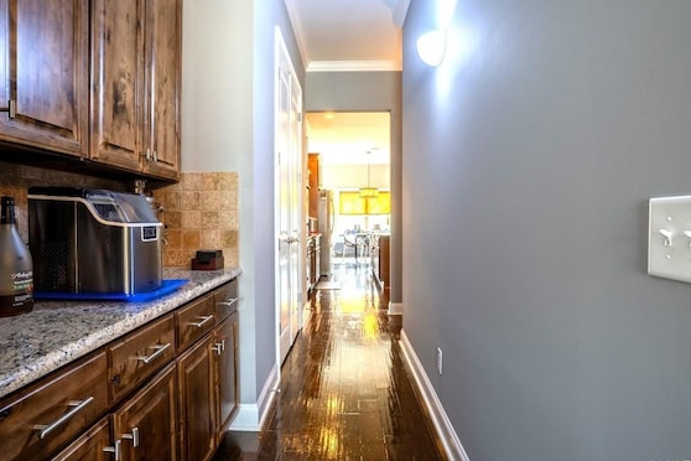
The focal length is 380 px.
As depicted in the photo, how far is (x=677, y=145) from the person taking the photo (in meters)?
0.59

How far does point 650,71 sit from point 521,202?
53 centimetres

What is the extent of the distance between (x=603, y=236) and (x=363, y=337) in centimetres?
312

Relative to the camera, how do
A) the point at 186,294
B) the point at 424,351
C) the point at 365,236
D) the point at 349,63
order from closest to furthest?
1. the point at 186,294
2. the point at 424,351
3. the point at 349,63
4. the point at 365,236

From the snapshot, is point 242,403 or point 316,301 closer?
point 242,403

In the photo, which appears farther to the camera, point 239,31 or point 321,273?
point 321,273

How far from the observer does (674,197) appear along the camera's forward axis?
1.95 ft

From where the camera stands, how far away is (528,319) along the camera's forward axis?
1.11 m

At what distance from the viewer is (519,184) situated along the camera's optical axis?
1.15 metres

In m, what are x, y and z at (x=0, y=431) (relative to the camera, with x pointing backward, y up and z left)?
(-0.65, -0.34, 0.59)

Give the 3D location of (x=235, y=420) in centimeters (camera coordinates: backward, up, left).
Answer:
(-210, -103, 60)

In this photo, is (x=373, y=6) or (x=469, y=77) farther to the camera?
(x=373, y=6)

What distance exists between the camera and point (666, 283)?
0.62 m

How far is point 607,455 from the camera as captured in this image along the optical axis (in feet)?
2.55

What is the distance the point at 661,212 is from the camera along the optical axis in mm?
617

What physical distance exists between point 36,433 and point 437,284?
1.81 m

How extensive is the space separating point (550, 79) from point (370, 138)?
7.13 meters

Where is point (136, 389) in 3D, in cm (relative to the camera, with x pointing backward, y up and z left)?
(-111, -46, 60)

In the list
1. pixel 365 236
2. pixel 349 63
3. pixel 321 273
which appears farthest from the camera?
pixel 365 236

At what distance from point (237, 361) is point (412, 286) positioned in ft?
4.84

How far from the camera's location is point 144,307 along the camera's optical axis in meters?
1.15

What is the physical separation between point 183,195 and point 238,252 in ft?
1.42

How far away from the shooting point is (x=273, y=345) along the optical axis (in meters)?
2.62
